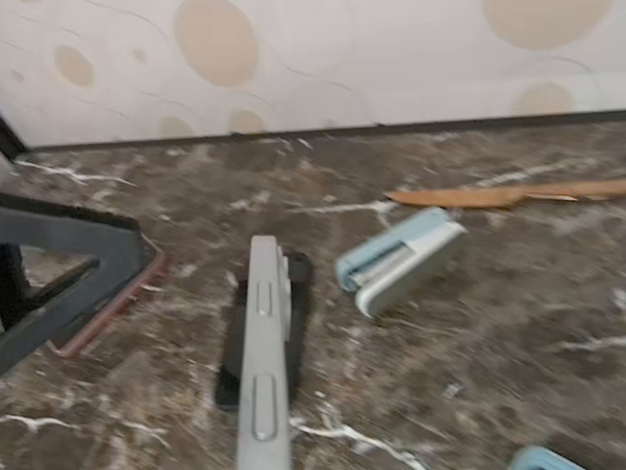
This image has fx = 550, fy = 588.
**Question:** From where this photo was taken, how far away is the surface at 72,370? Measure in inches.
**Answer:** 21 in

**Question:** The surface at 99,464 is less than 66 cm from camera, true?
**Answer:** yes

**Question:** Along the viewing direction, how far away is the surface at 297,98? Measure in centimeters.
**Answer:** 66 cm

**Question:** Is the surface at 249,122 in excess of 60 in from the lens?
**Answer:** no

